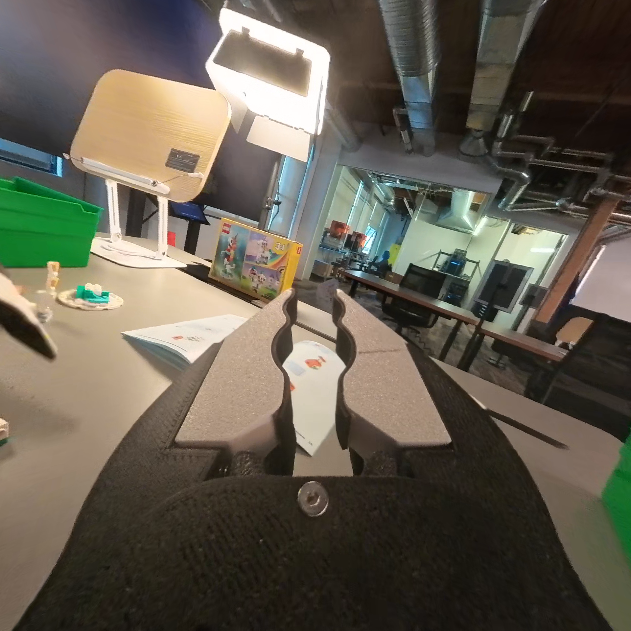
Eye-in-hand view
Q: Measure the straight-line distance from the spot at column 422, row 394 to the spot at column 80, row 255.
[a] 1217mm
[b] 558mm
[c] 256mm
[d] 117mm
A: b
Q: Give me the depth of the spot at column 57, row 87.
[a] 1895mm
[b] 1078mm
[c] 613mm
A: b
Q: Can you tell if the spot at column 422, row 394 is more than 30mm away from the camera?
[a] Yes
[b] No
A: a
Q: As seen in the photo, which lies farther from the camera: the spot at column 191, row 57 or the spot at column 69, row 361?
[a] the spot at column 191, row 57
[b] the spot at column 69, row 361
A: a
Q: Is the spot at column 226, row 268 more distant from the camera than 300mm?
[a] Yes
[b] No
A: a
